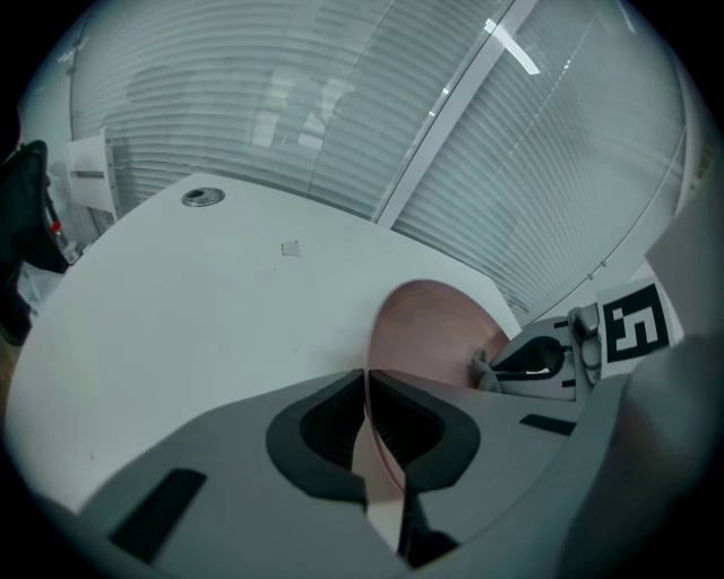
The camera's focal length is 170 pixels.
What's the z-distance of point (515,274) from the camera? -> 45.2 centimetres
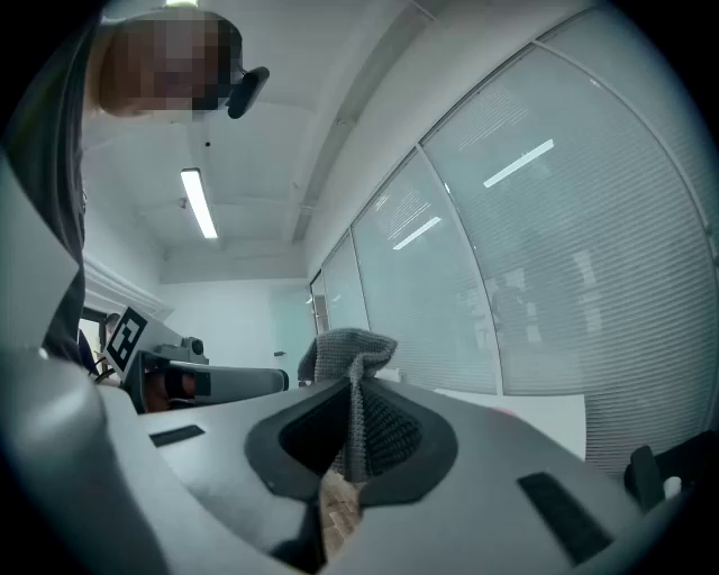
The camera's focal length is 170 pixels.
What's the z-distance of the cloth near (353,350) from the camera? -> 11.4 centimetres
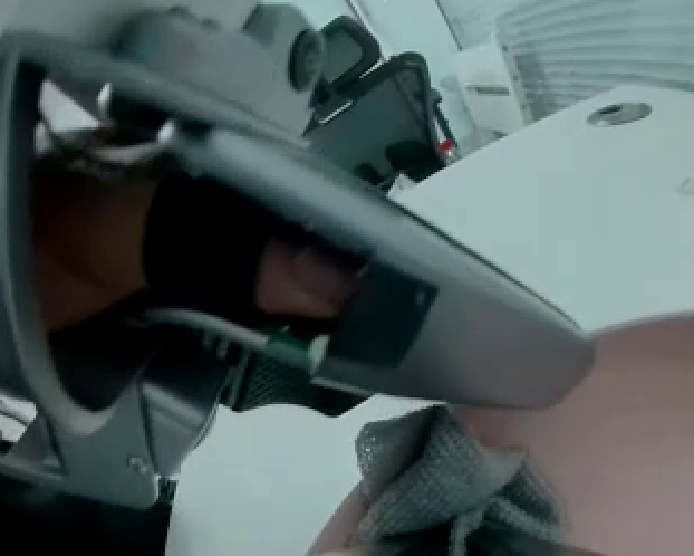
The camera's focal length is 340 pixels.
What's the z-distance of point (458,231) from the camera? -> 26.4 centimetres
